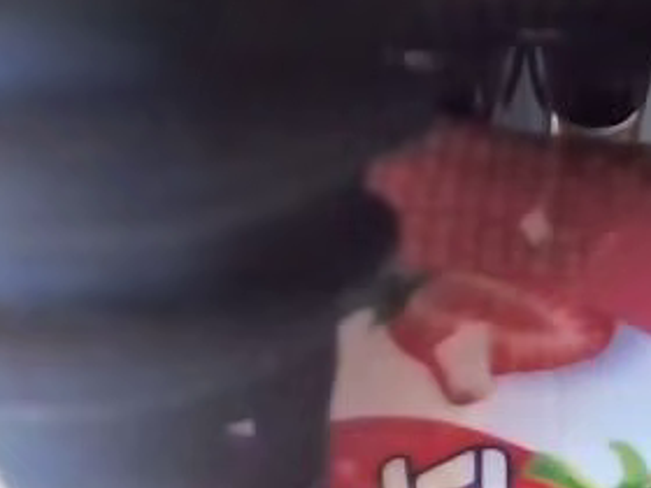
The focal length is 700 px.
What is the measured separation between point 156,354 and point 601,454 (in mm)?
50

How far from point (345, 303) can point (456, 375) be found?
0.026m

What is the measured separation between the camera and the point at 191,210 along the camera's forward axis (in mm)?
49

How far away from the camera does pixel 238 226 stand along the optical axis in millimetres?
51

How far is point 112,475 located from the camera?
0.057m

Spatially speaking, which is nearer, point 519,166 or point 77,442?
point 77,442

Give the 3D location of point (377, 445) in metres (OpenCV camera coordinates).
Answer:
(0.006, 0.023, 0.080)

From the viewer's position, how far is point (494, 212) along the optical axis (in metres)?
0.082

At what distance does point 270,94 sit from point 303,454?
0.030 meters

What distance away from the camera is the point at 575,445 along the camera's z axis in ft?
0.243

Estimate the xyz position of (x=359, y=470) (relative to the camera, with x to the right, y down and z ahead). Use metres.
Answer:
(0.004, 0.026, 0.081)

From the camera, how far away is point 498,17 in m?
0.071

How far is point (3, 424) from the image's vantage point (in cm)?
5.6

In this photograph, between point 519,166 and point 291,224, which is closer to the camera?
point 291,224

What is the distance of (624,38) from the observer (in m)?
0.080

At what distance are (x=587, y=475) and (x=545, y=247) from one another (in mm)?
27

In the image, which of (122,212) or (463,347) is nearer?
(122,212)

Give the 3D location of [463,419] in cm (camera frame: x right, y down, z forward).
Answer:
(1.5, 2.0, 7.8)

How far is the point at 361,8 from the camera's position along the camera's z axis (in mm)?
52

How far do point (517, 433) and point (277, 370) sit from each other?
3.4 centimetres
